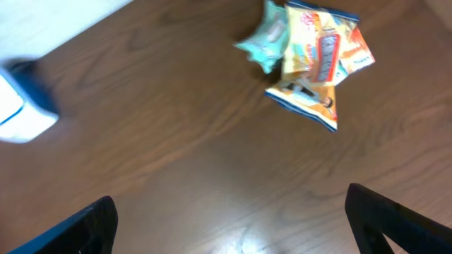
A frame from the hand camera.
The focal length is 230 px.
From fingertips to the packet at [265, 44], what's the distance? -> around 0.376 meters
